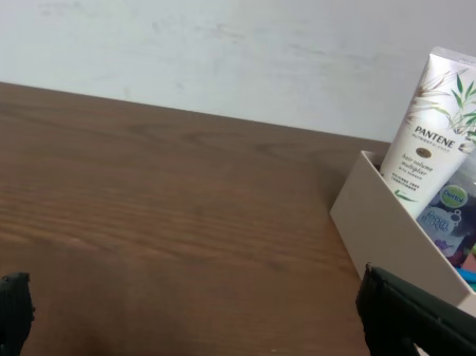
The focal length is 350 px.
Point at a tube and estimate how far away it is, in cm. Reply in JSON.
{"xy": [469, 92], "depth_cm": 28.2}
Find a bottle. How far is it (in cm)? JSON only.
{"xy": [472, 203], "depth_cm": 33.3}
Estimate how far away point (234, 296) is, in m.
0.299
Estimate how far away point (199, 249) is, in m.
0.339
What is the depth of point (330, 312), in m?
0.303
